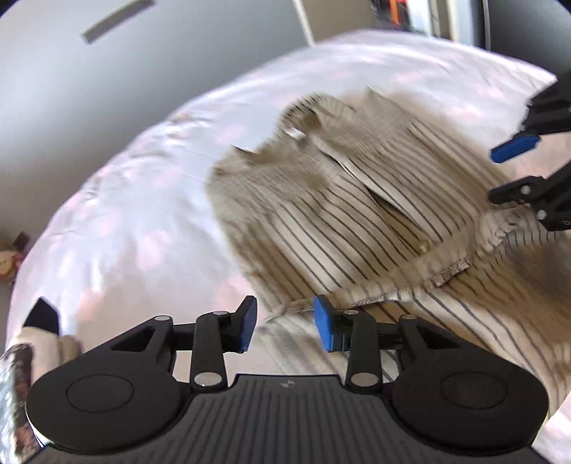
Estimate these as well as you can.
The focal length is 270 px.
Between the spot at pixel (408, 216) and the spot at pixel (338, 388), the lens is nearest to the spot at pixel (338, 388).
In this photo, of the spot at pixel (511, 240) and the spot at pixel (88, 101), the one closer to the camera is the spot at pixel (511, 240).
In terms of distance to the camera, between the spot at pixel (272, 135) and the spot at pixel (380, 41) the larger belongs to the spot at pixel (380, 41).
